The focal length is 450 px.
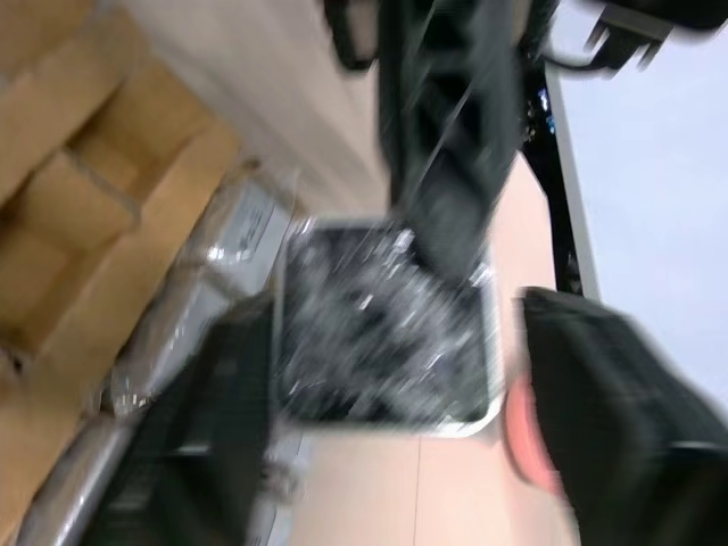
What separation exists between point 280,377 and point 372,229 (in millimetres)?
36

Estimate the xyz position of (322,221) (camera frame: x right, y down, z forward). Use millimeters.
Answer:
(-8, -11, 97)

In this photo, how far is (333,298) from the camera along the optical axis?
93 mm

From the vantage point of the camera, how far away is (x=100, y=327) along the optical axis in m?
0.12

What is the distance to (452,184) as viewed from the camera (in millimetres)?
80

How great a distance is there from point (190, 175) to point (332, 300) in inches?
3.56

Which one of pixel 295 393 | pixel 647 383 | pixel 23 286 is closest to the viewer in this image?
pixel 647 383

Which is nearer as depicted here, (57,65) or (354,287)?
(354,287)

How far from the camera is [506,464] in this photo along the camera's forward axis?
1.224 feet

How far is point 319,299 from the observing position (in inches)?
3.66

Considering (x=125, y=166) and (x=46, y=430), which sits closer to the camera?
(x=46, y=430)

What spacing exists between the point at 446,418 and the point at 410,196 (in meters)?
0.04

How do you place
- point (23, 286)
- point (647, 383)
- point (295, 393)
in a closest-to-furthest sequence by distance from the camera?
point (647, 383) → point (295, 393) → point (23, 286)

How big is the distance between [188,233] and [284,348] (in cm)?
7.6

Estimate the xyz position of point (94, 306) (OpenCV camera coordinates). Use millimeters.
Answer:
(-70, 10, 120)

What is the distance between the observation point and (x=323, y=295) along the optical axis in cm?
9.3

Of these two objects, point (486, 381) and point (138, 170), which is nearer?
point (486, 381)

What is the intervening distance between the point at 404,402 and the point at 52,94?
12.8 centimetres

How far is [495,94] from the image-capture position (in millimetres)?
78

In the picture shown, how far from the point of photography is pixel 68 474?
105 mm

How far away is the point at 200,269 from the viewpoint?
14.3 cm

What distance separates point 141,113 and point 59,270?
0.06 metres

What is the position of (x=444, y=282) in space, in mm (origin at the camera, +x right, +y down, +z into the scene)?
(18, 2, 92)
